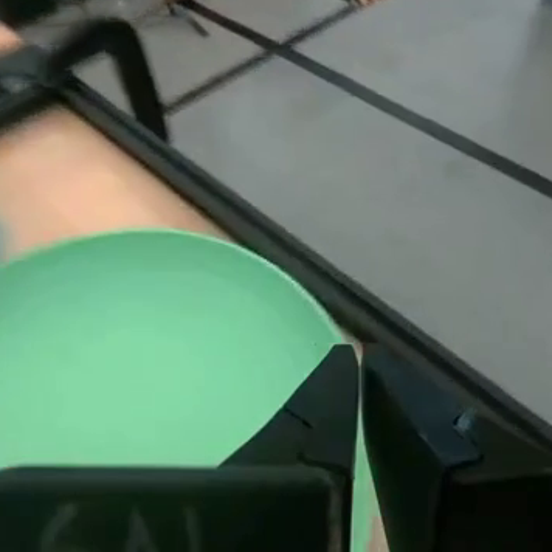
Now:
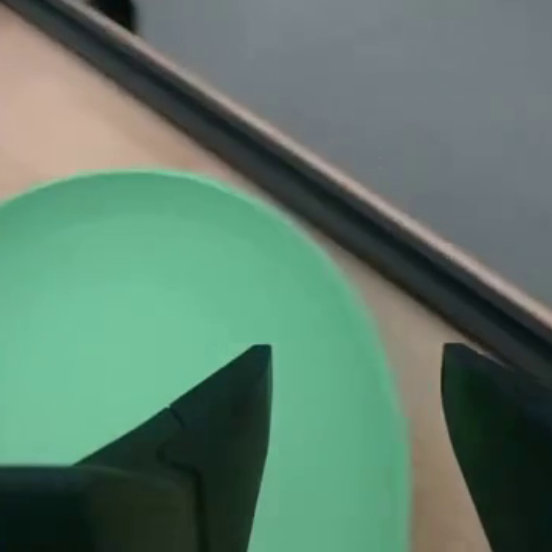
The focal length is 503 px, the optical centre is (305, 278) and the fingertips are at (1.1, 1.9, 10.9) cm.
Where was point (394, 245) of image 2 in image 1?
[358, 304]
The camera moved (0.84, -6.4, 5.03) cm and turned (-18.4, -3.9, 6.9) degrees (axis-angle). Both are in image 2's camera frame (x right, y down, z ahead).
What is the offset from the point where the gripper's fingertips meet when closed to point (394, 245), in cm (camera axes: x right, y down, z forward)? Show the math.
Same point in image 1: (358, 304)
Lens distortion: small
Without the rotation = (358, 304) rotated by (18.4, 3.9, -6.9) degrees = (389, 130)
Parallax in y = 130 - 245 = -115 px
Pixels from centre = 130 - 278 = -148 px
Depth = (focal length × move down - pixels from centre × move ahead) / parallax = (503 × (-6.4) - (-148) × 5.03) / (-115) = (-3219.2 - (-744.44)) / (-115) = -2474.76 / (-115) = 21.5 cm
Right of the camera = (x - centre x) × depth / focal length = (394 - 305) × 21.5 / 503 = 3.8 cm
Down from the camera = (y - centre y) × depth / focal length = (245 - 278) × 21.5 / 503 = -1.4 cm
Offset = (right, down, depth) - fingertips = (3.8, -1.4, 21.5) - (1.1, 1.9, 10.9) = (2.7, -3.3, 10.6) cm
Between the fingers? no
